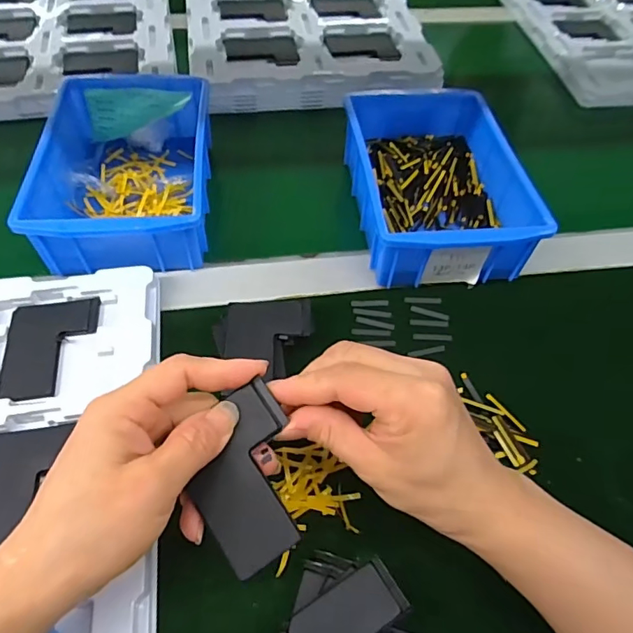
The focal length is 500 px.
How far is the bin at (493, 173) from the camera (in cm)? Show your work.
Opposite edges: (359, 222), (557, 223)
Real size ≈ 17.6 cm
Size in pixels = √((557 − 359)² + (223 − 222)²) = 198 px
Distance from the camera = focal length × real size ÷ size in pixels = 500 × 17.6 ÷ 198 = 44.4 cm
